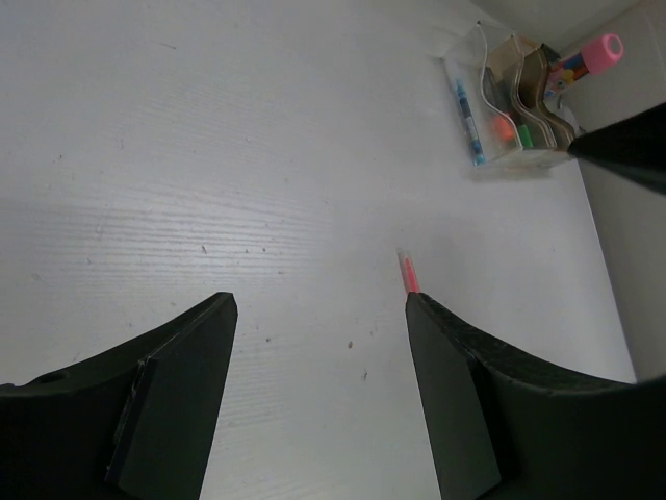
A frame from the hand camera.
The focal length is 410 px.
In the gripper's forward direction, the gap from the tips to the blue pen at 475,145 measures 33.2 cm.
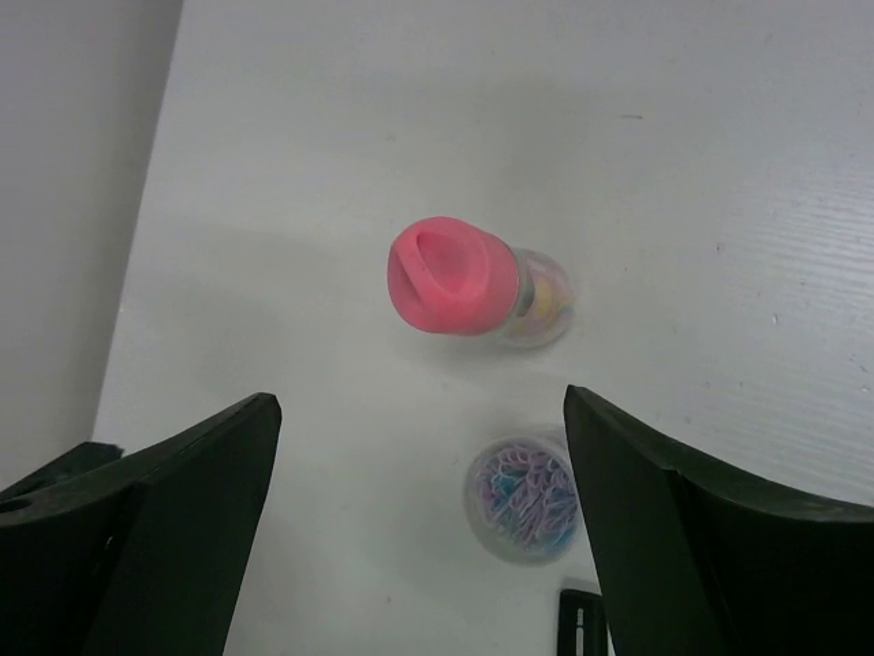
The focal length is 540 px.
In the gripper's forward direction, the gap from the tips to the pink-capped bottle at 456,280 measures 5.0 cm.
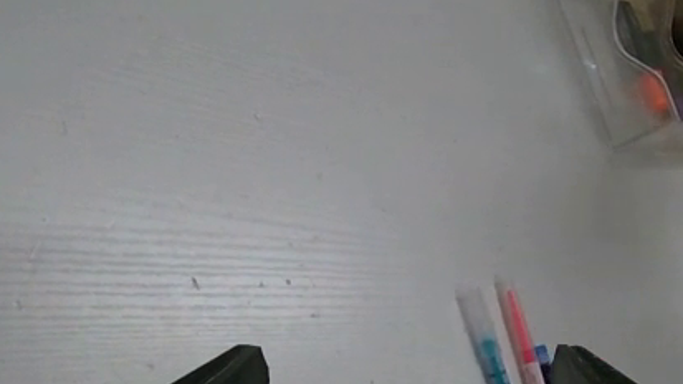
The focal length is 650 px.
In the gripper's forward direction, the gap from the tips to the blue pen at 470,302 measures 14.3 cm.
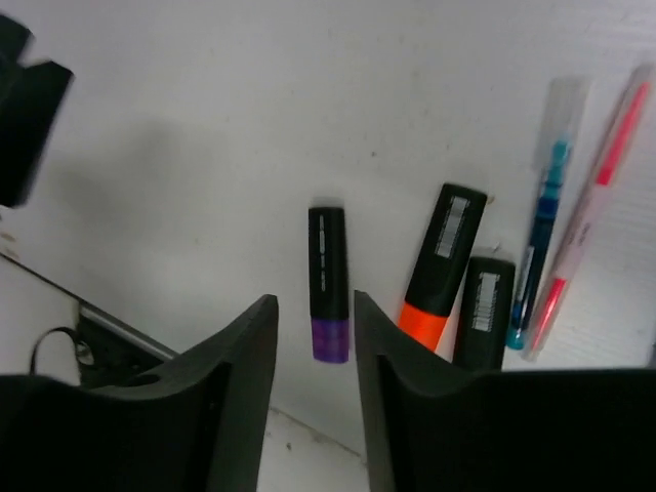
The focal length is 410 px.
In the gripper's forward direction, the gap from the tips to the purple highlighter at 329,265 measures 7.6 cm.
